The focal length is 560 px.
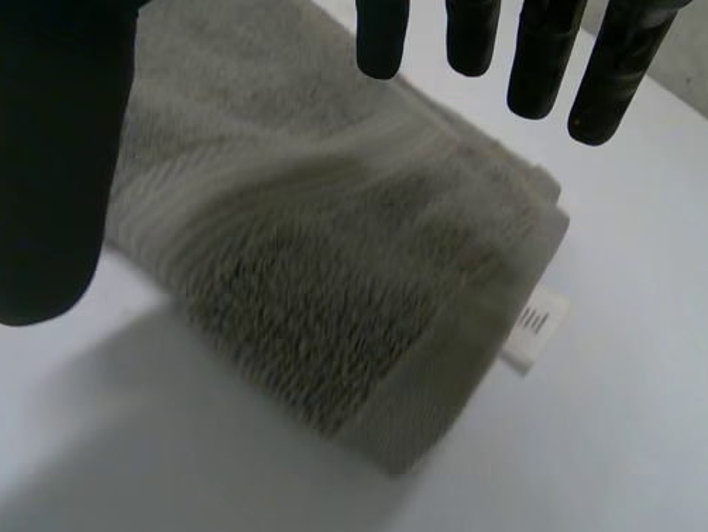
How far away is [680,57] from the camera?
1.826ft

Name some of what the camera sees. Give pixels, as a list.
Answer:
- towel (340, 287)
- small white label (539, 332)

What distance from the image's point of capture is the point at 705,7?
1.732ft

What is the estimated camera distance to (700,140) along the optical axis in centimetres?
51.3

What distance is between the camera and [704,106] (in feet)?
1.846

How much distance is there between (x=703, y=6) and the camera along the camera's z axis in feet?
1.734

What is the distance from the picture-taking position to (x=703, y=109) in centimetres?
56.4

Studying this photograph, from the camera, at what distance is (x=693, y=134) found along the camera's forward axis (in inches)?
20.27
